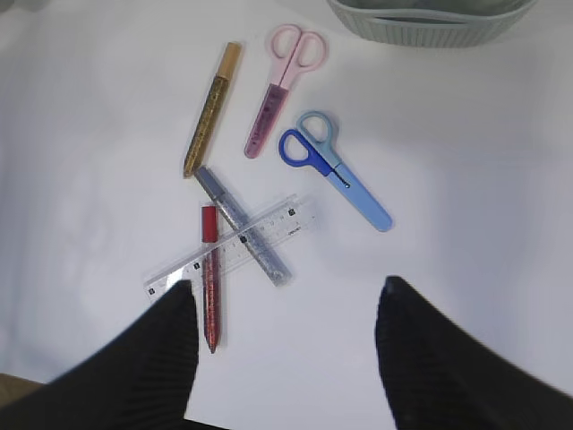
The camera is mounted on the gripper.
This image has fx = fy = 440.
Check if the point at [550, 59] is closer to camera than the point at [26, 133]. Yes.
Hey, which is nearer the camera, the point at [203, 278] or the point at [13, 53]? The point at [203, 278].
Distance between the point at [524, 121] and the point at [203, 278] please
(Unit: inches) Approximately 11.7 inches.
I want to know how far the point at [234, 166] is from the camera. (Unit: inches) Approximately 16.0 inches.
